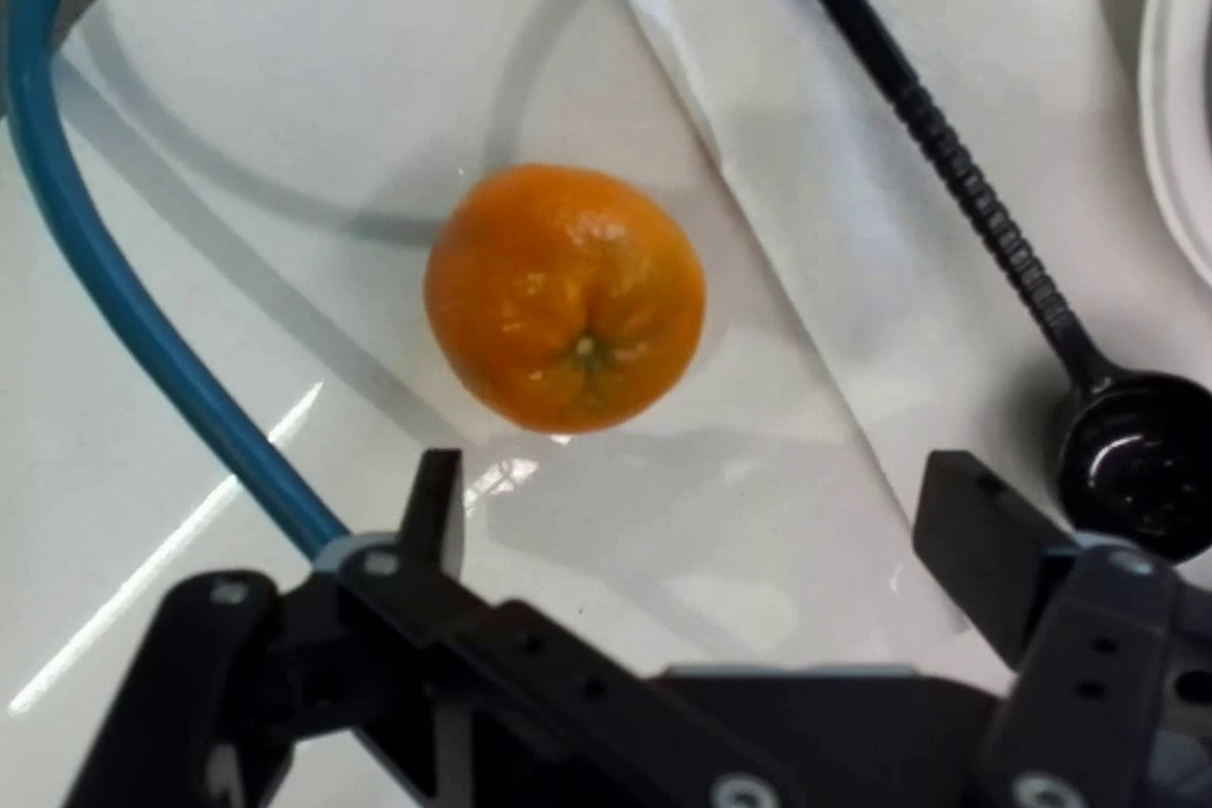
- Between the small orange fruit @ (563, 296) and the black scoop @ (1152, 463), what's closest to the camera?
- The small orange fruit
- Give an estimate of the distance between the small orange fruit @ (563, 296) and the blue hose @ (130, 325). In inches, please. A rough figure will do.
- ~3in
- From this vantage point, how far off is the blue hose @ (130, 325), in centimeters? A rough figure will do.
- ~14cm
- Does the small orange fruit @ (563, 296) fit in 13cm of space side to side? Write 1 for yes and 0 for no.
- 1
